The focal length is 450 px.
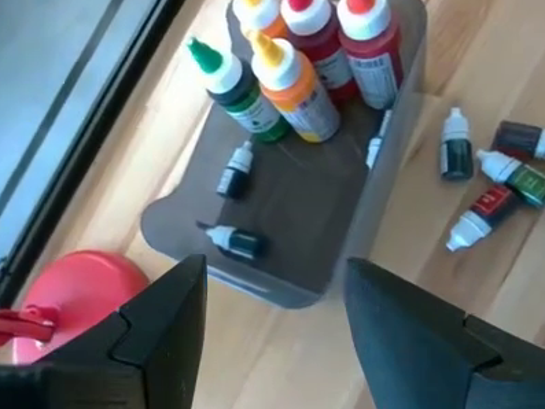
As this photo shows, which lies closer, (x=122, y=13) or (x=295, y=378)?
(x=295, y=378)

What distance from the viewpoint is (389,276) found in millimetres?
95

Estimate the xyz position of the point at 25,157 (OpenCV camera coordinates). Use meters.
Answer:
(-1.038, -0.199, 1.797)

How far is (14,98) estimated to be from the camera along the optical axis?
1.932 metres

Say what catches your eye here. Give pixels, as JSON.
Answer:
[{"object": "grey bin", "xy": [330, 249]}]

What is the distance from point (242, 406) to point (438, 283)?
0.161 meters

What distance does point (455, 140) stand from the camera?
0.953 ft

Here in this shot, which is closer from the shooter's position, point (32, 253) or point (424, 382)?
point (424, 382)

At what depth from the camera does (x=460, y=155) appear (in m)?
0.288

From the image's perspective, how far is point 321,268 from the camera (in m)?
0.321

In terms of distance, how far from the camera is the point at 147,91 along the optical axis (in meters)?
0.432

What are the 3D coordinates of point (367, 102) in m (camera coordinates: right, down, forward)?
(0.068, -0.074, 0.326)

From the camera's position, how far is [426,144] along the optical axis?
315 mm

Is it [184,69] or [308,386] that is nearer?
[308,386]

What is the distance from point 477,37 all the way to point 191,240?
249mm

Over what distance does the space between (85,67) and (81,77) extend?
0.044 metres

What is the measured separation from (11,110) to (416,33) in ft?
6.896

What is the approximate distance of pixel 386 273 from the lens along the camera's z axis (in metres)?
0.098
